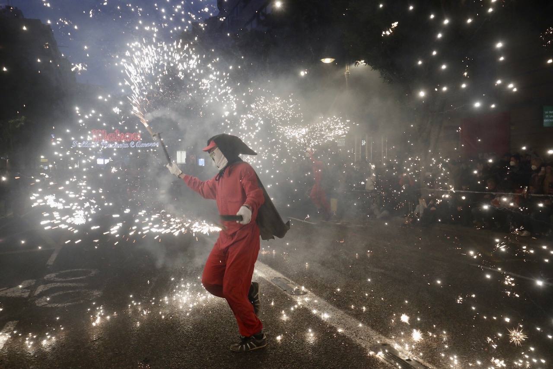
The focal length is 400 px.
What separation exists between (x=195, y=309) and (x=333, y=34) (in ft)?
58.0

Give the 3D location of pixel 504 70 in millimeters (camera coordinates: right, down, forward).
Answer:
(9053, -4531, 15781)

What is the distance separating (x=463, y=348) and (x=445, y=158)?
15.5 m

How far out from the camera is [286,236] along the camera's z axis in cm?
981

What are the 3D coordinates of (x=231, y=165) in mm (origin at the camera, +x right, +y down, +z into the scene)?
(-457, -194, 4062)

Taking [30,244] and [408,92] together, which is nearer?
[30,244]

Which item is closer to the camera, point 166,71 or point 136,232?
point 136,232

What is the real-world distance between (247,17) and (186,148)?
54.2 ft

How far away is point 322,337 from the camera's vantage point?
394cm

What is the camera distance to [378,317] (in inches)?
176

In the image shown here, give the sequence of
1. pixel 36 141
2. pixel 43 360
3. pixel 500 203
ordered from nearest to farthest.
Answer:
pixel 43 360 < pixel 500 203 < pixel 36 141

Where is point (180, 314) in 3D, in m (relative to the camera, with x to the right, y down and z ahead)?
(-1.10, 1.49, 4.56)

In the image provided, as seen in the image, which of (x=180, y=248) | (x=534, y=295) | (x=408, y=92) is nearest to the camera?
(x=534, y=295)

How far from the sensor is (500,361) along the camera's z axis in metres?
3.46

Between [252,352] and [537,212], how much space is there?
8498 mm

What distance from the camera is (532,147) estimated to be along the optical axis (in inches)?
602

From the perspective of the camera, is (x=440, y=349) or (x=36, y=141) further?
(x=36, y=141)

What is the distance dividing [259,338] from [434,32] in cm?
1176

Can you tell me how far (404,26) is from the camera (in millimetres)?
12594

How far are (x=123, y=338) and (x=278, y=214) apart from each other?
6.50 ft

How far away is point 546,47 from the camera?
1387 centimetres

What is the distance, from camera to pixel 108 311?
476cm

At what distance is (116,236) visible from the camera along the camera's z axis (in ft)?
33.2
